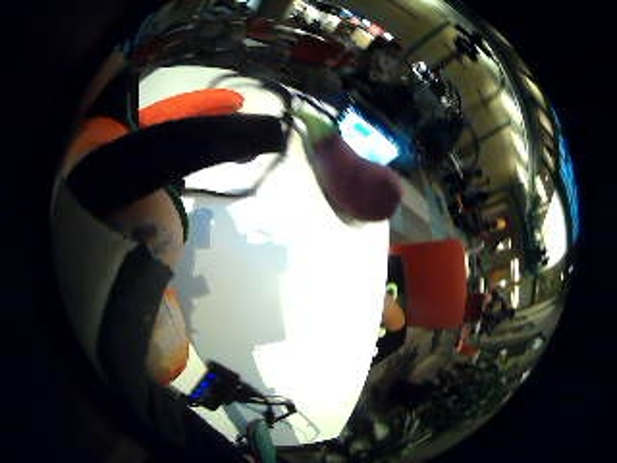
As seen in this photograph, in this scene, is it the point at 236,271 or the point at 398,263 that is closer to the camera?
the point at 236,271

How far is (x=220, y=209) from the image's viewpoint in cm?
15.5

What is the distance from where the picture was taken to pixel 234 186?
17.0cm

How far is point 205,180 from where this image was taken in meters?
0.153

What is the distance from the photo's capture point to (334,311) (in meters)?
0.185

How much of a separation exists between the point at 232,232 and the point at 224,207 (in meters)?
0.032

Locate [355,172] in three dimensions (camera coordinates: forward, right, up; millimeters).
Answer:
(176, 54, 64)

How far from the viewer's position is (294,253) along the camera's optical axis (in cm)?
18.3

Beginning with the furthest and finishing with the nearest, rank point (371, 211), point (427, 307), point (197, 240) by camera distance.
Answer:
point (427, 307)
point (371, 211)
point (197, 240)

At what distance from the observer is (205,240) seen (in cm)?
14.0

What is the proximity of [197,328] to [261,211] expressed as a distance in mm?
163

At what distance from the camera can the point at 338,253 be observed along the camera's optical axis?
0.211 meters

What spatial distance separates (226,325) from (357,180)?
23.4 cm

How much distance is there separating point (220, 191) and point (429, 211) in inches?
120.71

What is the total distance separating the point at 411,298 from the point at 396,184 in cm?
61.8

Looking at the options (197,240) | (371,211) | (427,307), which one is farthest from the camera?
(427,307)

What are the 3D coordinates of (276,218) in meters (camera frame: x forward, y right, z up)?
(0.184, -0.047, 0.005)

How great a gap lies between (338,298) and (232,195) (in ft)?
0.649

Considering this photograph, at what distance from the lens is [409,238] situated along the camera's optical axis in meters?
1.671

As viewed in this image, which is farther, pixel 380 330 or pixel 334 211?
pixel 380 330

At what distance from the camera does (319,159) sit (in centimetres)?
20.8

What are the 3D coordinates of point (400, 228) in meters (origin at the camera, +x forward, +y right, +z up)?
(1.615, 1.060, -0.069)

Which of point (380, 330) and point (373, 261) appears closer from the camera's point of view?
point (373, 261)
